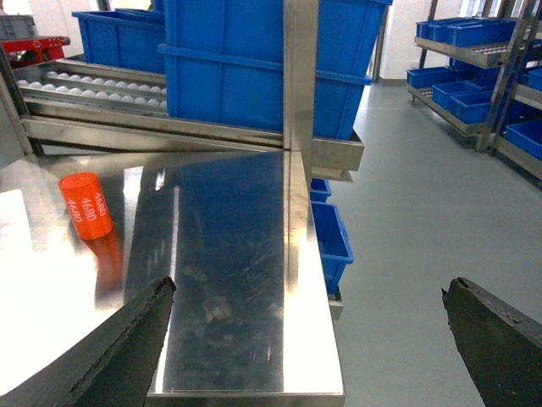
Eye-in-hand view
how much distance between gripper fingers and the orange-topped capacitor located at (x=81, y=191)
Answer in centimetres. Number only.
42.3

